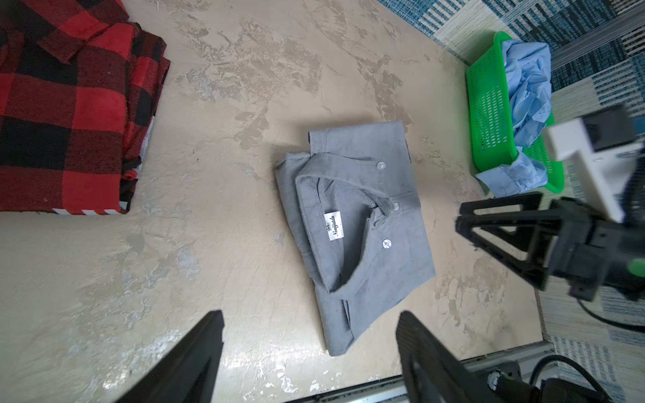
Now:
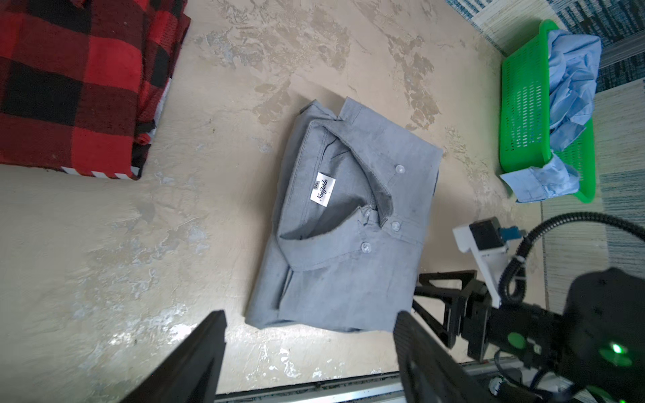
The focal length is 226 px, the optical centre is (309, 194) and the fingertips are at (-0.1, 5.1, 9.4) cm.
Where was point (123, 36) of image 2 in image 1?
[107, 84]
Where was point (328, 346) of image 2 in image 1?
[323, 357]
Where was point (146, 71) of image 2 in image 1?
[131, 112]
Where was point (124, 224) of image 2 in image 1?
[114, 257]
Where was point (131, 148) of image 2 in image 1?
[118, 184]
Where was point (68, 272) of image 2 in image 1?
[61, 309]
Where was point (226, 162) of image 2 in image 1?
[211, 188]
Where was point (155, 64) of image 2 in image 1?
[138, 105]
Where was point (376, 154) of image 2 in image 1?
[357, 165]
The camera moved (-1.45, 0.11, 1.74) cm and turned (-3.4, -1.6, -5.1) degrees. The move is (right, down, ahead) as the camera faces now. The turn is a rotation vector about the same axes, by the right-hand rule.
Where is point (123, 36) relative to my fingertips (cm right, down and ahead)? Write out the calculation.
In image 1: (107, 84)
Lens distortion: small, but non-square pixels can throw off triangulation
Depth by eye ~ 19.1 cm
Right of the camera ~ -15.8 cm
Down from the camera ~ -12.6 cm
Offset = (right, down, depth) - fingertips = (-15.8, -12.6, 19.1) - (-0.1, 5.1, 9.4) = (-15.7, -17.7, 9.7) cm
Is that point where the fingertips would close? no
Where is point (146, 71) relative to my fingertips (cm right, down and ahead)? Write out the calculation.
In image 1: (131, 112)
Lens distortion: small, but non-square pixels can throw off triangulation
Depth by eye ~ 21.0 cm
Right of the camera ~ -15.2 cm
Down from the camera ~ -10.8 cm
Offset = (right, down, depth) - fingertips = (-15.2, -10.8, 21.0) - (-0.1, 5.1, 9.4) = (-15.1, -15.9, 11.6) cm
Is that point where the fingertips would close? no
